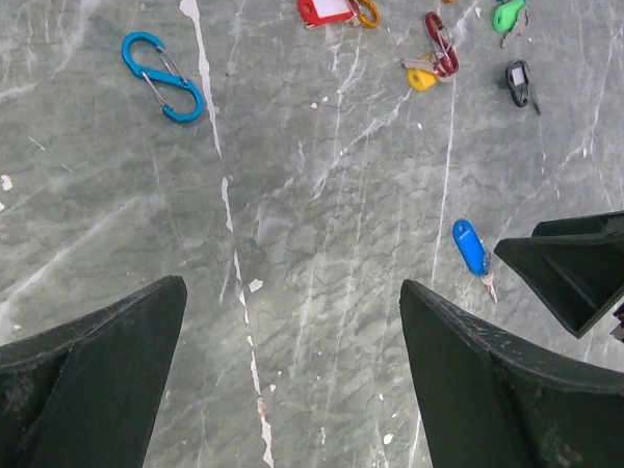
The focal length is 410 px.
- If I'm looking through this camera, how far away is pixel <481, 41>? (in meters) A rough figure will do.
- It's roughly 0.36m from the lens.
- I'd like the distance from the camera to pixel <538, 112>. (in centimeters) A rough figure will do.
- Approximately 40cm.
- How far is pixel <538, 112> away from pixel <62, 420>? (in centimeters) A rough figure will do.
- The distance is about 44cm.
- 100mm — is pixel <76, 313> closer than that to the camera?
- No.
